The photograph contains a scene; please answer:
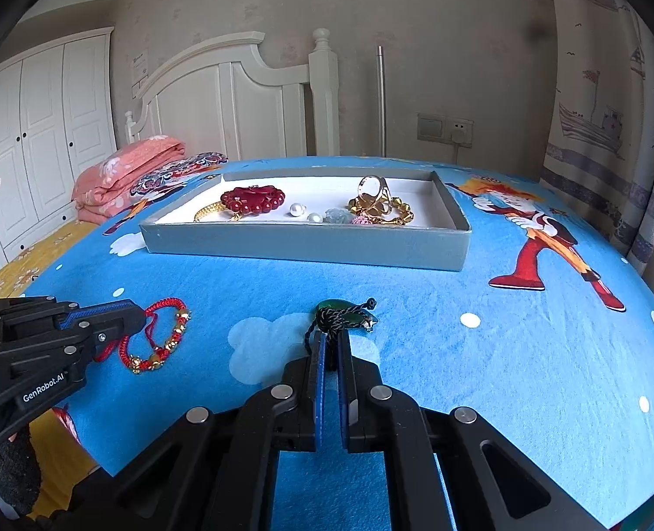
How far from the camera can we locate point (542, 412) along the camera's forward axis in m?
0.082

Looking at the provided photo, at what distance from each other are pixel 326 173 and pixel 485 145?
2.096 ft

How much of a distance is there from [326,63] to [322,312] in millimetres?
855

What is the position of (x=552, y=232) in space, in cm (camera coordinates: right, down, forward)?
(26.2, -4.2, 23.0)

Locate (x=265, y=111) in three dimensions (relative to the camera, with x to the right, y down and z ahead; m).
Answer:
(-0.232, -0.586, 0.880)

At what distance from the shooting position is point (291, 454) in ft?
0.282

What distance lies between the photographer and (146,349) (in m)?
0.133

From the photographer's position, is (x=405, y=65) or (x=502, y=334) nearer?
(x=502, y=334)

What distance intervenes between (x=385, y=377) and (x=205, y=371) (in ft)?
0.298

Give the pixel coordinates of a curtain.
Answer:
(604, 118)

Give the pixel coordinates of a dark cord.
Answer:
(345,316)

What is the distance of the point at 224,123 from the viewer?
98.8 centimetres

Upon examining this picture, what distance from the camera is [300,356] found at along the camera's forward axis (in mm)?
129

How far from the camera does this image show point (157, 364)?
123 millimetres

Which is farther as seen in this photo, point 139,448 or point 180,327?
point 180,327

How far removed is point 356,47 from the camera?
2.187ft

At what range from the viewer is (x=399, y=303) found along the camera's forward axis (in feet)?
0.516

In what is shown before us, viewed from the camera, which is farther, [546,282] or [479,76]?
[479,76]

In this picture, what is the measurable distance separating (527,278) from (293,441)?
0.657 feet
